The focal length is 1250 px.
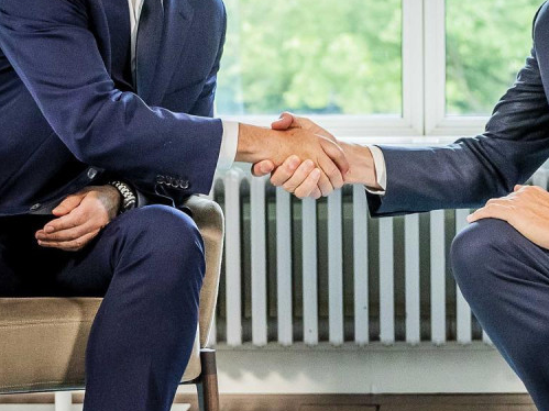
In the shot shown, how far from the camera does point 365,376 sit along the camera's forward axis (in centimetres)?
332

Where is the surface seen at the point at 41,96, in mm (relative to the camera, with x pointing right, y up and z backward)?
(-347, 165, -1923)

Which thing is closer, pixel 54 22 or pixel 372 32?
pixel 54 22

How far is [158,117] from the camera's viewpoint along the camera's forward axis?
1.91m

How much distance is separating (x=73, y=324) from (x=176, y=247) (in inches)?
7.2

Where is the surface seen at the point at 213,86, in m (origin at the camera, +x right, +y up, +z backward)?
(-0.10, 0.21, -2.18)

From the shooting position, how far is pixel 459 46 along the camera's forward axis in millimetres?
3418

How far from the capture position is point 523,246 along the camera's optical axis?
1783 millimetres

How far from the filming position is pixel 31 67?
193cm

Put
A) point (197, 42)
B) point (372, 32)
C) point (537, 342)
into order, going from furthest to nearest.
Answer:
point (372, 32), point (197, 42), point (537, 342)

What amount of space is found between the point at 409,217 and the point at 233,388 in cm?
68

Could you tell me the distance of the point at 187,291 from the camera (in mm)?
1815

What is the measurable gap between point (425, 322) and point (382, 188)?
4.15ft

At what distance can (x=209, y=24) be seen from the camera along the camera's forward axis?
7.00 feet

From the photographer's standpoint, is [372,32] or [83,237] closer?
[83,237]

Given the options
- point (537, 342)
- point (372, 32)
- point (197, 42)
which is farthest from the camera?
point (372, 32)

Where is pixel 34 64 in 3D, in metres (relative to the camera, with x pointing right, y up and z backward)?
(-0.36, 0.21, -1.93)

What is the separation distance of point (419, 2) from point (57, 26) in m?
1.64

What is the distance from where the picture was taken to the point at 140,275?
180 cm

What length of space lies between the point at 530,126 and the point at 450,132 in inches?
52.7

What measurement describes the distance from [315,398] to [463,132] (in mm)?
825

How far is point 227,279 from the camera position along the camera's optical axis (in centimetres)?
319

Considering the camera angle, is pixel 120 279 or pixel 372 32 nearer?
pixel 120 279
